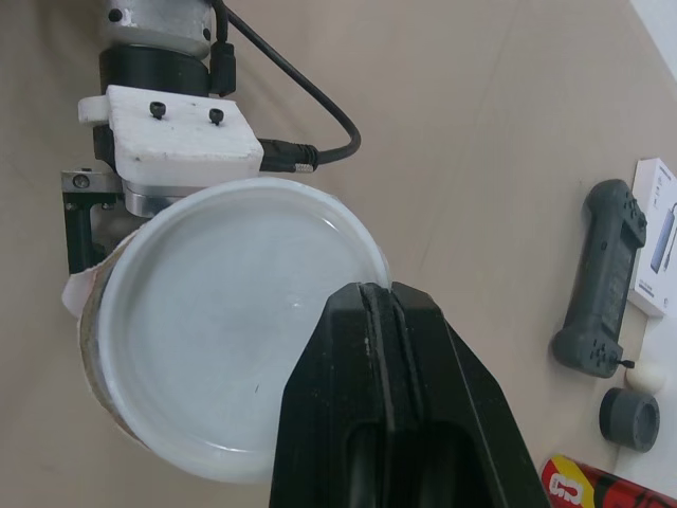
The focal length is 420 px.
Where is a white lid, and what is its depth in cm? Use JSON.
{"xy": [219, 288], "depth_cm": 10.0}
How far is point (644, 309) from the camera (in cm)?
58.0
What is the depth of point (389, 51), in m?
0.336
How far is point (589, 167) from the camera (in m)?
0.505
